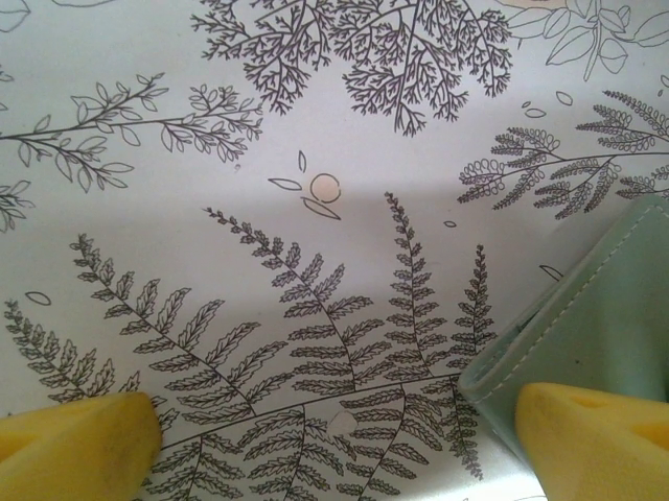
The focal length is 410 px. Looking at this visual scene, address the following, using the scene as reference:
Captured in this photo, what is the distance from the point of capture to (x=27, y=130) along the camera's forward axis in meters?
0.087

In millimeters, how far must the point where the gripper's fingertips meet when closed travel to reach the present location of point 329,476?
22

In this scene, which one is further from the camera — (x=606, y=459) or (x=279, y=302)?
(x=279, y=302)

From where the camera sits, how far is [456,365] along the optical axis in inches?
4.17

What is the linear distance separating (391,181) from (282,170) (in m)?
0.027

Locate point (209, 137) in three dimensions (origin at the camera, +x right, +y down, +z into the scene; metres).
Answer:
(-0.030, -0.027, 0.094)

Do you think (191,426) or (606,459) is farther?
(191,426)

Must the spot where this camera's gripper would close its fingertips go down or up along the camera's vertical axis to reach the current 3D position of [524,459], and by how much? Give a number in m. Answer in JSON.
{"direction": "down", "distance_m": 0.018}

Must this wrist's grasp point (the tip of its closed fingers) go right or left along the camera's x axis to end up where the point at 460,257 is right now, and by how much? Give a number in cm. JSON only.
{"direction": "right", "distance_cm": 3.0}

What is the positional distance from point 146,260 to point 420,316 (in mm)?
67

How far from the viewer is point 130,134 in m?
0.091

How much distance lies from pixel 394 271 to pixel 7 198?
0.088 meters

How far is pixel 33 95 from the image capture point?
8.8 cm

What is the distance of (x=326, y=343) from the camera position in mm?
100

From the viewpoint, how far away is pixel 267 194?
0.318ft

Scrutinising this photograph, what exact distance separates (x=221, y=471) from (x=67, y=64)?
0.324 ft

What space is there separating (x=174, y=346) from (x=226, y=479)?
34 mm

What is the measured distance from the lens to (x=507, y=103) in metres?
0.109

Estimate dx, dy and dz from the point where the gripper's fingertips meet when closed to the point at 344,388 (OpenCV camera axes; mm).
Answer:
(0, 0, 7)

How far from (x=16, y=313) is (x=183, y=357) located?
36mm

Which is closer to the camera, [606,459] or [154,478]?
[606,459]

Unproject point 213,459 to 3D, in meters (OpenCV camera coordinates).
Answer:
(-0.029, 0.049, 0.095)

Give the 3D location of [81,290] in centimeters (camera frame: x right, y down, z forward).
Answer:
(-5.7, 0.9, 8.9)

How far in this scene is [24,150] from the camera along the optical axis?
3.44 inches

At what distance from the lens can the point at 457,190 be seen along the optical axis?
0.347ft
